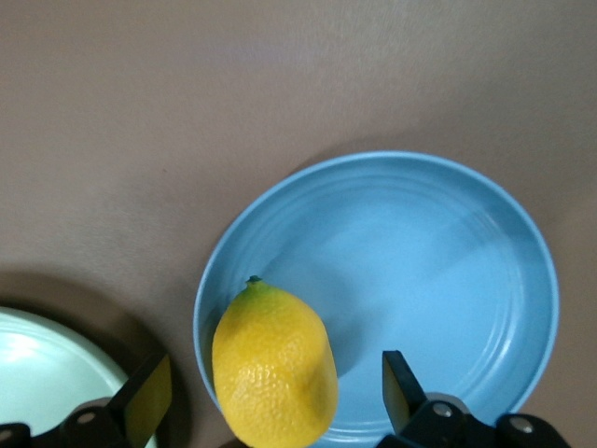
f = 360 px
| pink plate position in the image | pink plate not visible |
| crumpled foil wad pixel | not in frame |
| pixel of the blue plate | column 429, row 271 |
